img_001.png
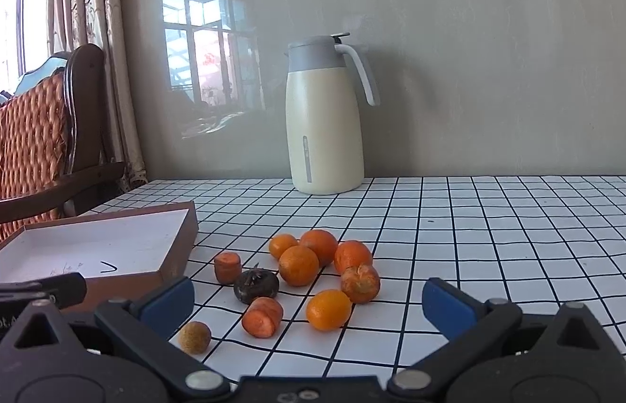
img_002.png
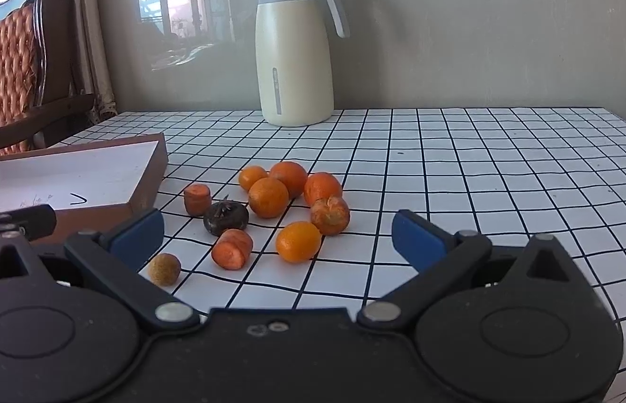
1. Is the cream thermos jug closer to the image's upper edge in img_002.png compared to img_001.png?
Yes
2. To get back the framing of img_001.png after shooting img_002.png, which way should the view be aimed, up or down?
Up
